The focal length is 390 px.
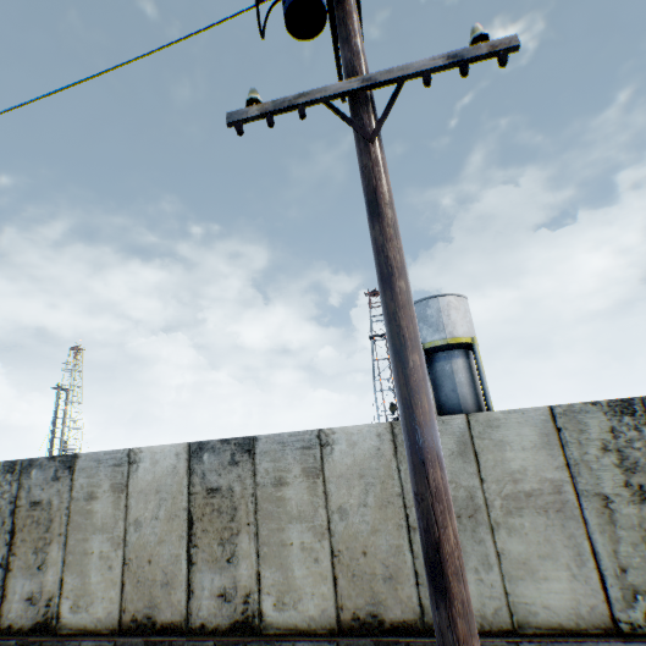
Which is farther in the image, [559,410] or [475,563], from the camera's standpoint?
[559,410]

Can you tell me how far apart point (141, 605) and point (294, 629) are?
2652mm

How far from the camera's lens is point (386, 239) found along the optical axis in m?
2.77

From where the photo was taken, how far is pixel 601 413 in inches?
242

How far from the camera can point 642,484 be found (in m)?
5.79

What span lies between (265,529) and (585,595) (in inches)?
180

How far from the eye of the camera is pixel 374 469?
6416 millimetres

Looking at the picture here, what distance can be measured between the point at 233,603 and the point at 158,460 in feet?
8.82

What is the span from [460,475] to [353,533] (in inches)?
74.8

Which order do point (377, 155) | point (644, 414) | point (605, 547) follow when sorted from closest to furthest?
point (377, 155)
point (605, 547)
point (644, 414)

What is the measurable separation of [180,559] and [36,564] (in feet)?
9.52

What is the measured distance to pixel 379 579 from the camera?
5916 millimetres

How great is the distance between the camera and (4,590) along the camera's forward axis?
22.2 ft

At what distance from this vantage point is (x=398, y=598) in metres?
5.80

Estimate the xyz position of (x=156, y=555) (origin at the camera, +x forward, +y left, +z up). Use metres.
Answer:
(6.53, 2.87, -4.00)

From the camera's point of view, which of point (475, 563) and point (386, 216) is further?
point (475, 563)

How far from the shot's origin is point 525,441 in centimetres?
620

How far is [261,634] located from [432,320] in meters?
21.1

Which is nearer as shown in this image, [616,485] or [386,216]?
[386,216]

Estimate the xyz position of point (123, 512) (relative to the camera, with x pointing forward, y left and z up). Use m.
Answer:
(6.86, 3.63, -3.44)

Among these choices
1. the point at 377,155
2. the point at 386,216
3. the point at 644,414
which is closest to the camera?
the point at 386,216

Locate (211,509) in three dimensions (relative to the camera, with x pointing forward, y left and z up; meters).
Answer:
(6.63, 1.93, -3.23)

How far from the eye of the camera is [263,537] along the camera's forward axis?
6356mm
